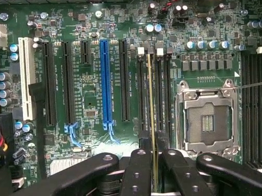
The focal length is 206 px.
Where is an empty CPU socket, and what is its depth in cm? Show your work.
Pixel: (206, 121)
Edges: (184, 119), (237, 119)
Size in pixels = 237 - 184 = 53 px
Real size ≈ 6.7 cm
Depth = focal length * real size / size in pixels = 206 * 6.7 / 53 = 26.0 cm
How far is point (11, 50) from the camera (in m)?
0.21
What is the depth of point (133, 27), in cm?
23.5
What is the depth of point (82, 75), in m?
0.23
